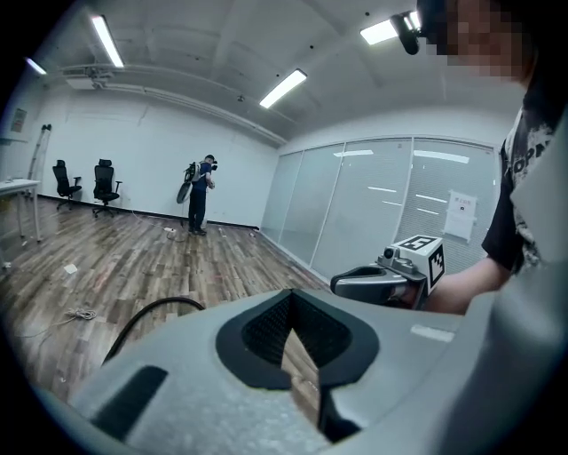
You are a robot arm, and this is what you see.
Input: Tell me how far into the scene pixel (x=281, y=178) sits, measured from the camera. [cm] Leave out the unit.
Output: 343.4
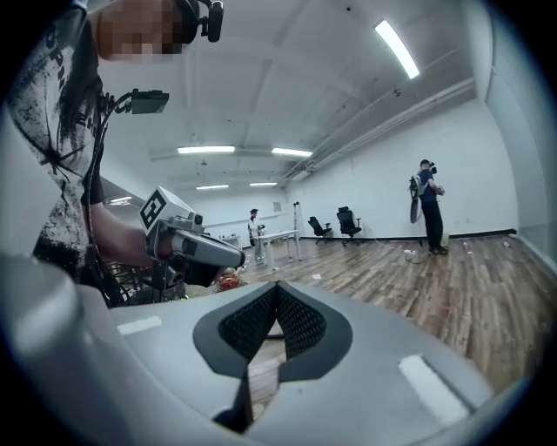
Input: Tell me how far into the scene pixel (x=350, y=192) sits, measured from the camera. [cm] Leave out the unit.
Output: 375.1
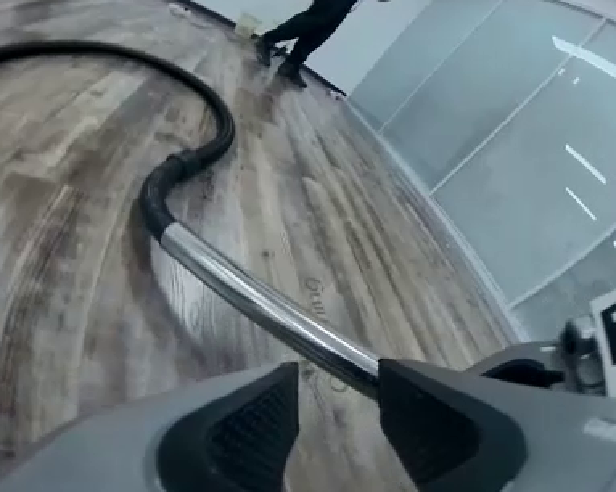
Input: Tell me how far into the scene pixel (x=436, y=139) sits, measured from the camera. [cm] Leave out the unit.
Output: 194.1
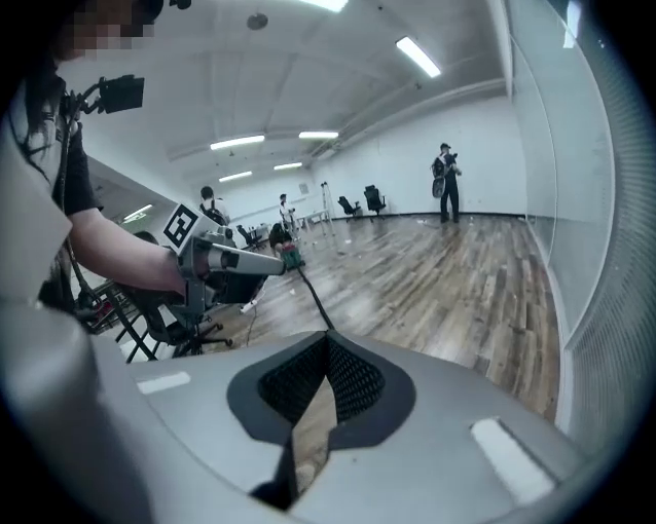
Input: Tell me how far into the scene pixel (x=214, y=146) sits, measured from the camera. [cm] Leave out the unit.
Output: 232.2
